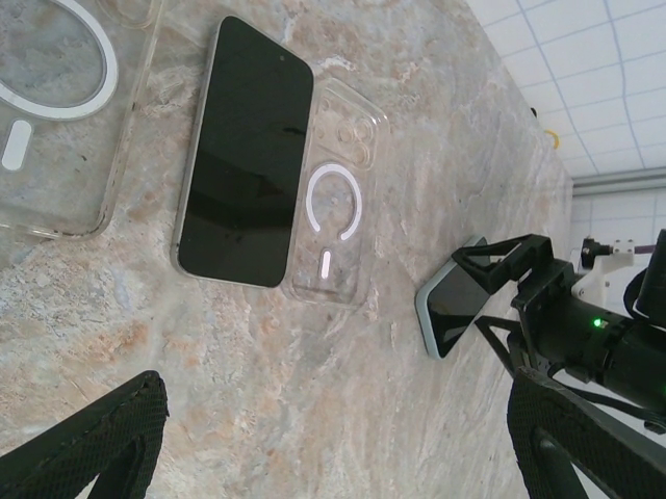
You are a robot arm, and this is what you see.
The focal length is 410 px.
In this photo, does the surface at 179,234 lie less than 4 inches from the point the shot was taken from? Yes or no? No.
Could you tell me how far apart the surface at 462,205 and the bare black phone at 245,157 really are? Around 11.0 inches.
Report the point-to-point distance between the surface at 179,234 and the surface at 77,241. Around 1.8 inches.
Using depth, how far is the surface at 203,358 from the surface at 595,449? Around 7.6 inches.
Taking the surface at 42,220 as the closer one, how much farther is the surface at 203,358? Around 2.0 inches.
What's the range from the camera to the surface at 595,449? Around 2.5 inches.
